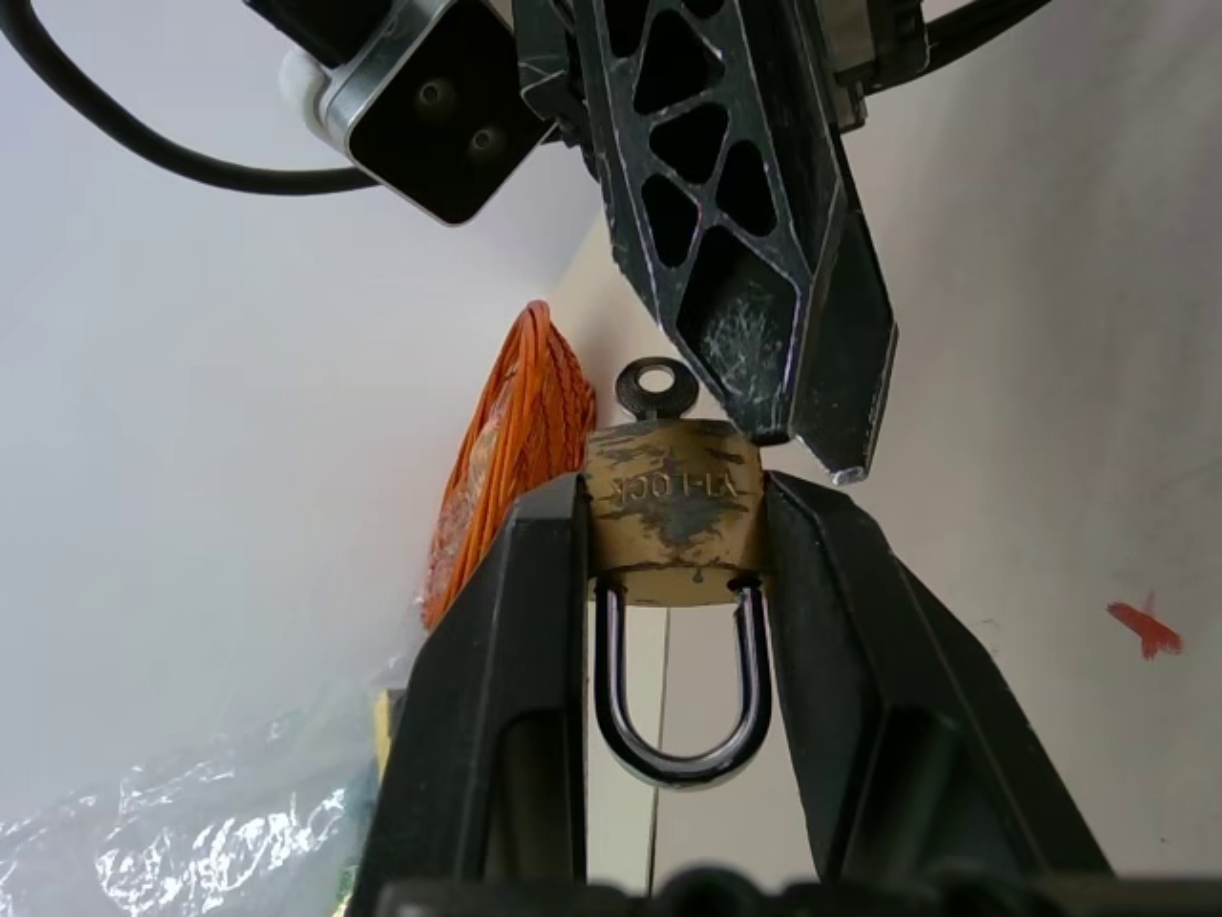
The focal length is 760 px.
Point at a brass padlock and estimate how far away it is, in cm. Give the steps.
Pixel: (673, 482)
Opposite edges: (670, 359), (678, 605)
Apparent size = sqrt((678 - 670)^2 + (605 - 359)^2) = 246 px
True size ≈ 3.1 cm
Distance from the camera = focal length * true size / apparent size = 760 * 3.1 / 246 = 9.6 cm
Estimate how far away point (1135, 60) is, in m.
0.200
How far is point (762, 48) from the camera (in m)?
0.078
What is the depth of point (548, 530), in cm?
8.1
